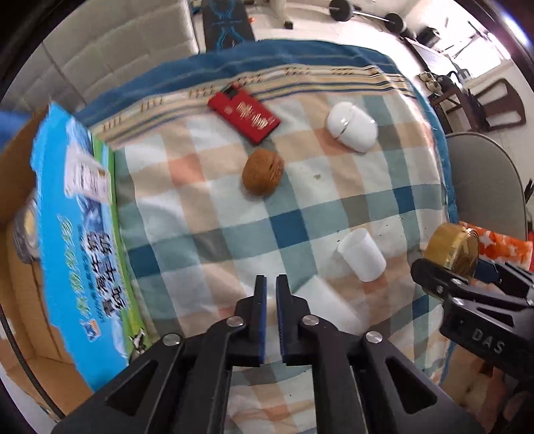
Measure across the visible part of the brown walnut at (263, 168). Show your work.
Physical size ≈ 4.3 cm
Edges: (253, 196), (271, 150)
Apparent size = √((271 − 253)² + (196 − 150)²) = 49 px
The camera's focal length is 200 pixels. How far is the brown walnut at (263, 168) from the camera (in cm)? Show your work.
Depth = focal length × physical size ÷ apparent size = 200 × 4.3 ÷ 49 = 17.6 cm
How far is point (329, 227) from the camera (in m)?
0.190
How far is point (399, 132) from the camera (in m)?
0.193
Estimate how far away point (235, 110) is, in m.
0.176
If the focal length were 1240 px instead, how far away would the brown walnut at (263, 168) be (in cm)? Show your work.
Depth = focal length × physical size ÷ apparent size = 1240 × 4.3 ÷ 49 = 108.8 cm
